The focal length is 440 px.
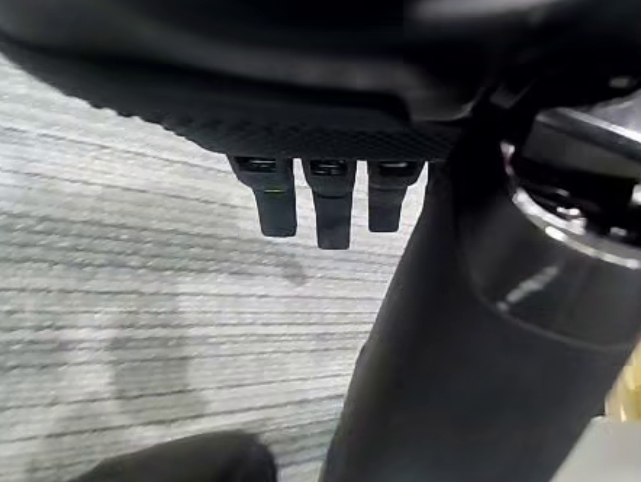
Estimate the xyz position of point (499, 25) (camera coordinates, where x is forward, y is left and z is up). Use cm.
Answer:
(4.5, -1.9, 2.3)

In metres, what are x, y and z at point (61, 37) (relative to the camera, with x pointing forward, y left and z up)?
(0.053, 0.028, 0.022)

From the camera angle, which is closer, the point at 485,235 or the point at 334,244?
the point at 485,235

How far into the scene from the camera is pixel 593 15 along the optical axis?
43 mm

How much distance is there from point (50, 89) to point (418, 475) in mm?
293

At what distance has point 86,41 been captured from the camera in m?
0.05

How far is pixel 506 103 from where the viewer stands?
5.7 centimetres

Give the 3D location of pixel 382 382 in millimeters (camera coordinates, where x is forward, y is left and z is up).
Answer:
(65, -9, -21)

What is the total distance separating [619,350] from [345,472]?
50 millimetres

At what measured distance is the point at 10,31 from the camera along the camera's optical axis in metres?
0.05

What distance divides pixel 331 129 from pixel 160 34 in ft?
0.09

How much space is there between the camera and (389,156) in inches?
3.21

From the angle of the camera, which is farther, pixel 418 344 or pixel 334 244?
pixel 334 244

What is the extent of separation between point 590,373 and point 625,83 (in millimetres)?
37

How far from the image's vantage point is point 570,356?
5.0 centimetres

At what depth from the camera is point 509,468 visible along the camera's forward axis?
0.06 metres

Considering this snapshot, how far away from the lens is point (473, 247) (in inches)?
1.99

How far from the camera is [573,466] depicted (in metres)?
0.14

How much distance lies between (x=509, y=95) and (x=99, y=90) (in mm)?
53

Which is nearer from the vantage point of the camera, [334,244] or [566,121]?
[566,121]
